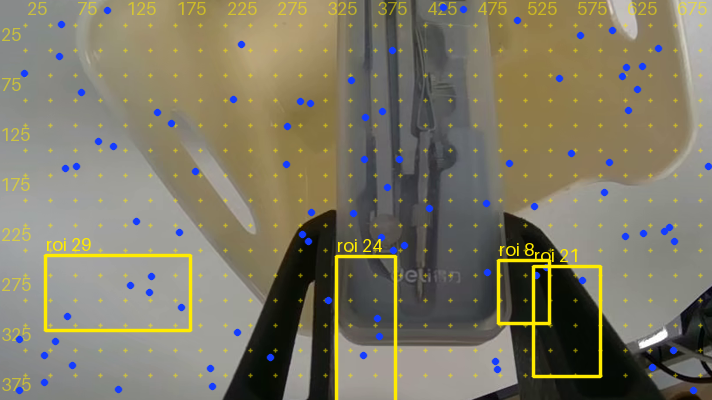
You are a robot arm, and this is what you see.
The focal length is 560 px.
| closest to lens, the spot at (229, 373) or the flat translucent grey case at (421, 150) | the flat translucent grey case at (421, 150) |
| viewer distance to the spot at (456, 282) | 11 cm |
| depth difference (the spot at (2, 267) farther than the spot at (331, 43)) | 4 cm |
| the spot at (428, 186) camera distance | 12 cm |
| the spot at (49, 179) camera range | 27 cm |
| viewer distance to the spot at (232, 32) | 24 cm |
